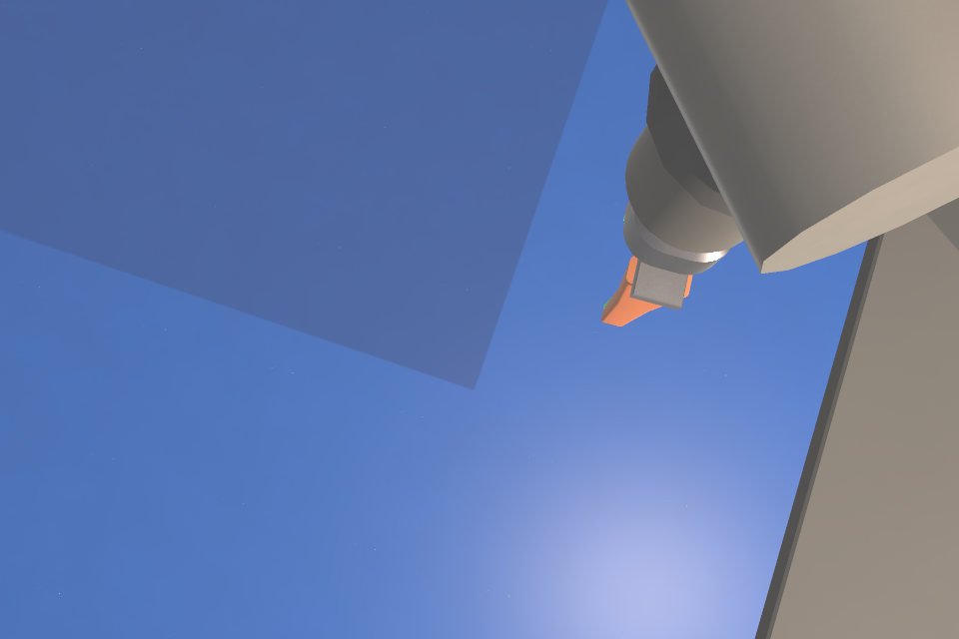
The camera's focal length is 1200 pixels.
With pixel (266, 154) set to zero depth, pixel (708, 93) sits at -1.06 m.
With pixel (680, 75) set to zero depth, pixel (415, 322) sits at 1.01 m.
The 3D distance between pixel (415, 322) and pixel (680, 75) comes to 1.02 m.
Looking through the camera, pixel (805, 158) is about 0.31 m away.
